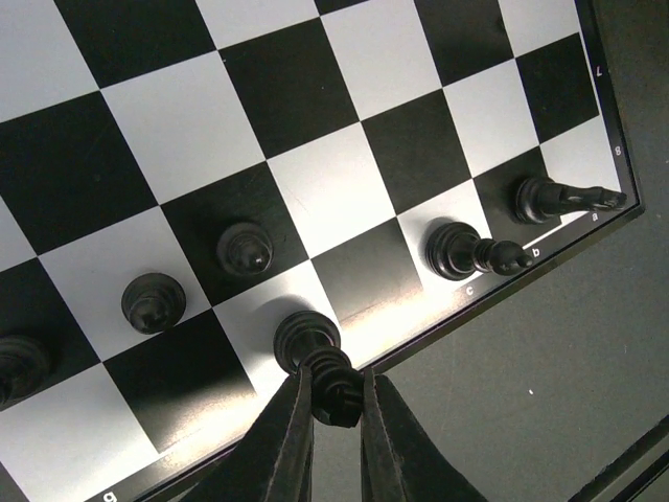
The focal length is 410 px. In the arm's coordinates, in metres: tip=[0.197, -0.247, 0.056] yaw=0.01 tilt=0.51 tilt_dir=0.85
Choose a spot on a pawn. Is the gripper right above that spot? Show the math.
Pawn: at (456, 251)
Spot straight below the gripper: (338, 394)
Error right in the picture ≈ 0.046 m
Error up in the picture ≈ 0.032 m
Picture right, in the arm's axes = (cos(yaw), sin(yaw)) = (cos(0.01), sin(0.01)) = (1.000, 0.010)
Picture up, in the arm's axes = (-sin(yaw), cos(yaw)) = (-0.010, 1.000)
Move = error right × picture right + error up × picture up = 0.046 × (1.000, 0.010) + 0.032 × (-0.010, 1.000) = (0.046, 0.032) m
New position = tip + move = (0.197, -0.247) + (0.046, 0.032) = (0.243, -0.215) m
Length of the move = √(0.046² + 0.032²) = 0.056 m
Lined up (within 0.02 m)? 0.056 ≥ 0.02, so no
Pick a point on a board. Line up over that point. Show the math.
Board: at (347, 126)
Spot straight below the gripper: (338, 394)
Error right in the picture ≈ 0.014 m
Error up in the picture ≈ 0.070 m
Picture right, in the arm's axes = (cos(yaw), sin(yaw)) = (cos(0.01), sin(0.01)) = (1.000, 0.010)
Picture up, in the arm's axes = (-sin(yaw), cos(yaw)) = (-0.010, 1.000)
Move = error right × picture right + error up × picture up = 0.014 × (1.000, 0.010) + 0.070 × (-0.010, 1.000) = (0.013, 0.070) m
New position = tip + move = (0.197, -0.247) + (0.013, 0.070) = (0.210, -0.177) m
Length of the move = √(0.013² + 0.070²) = 0.071 m
Lined up to begin with (within 0.02 m)? 0.071 ≥ 0.02, so no
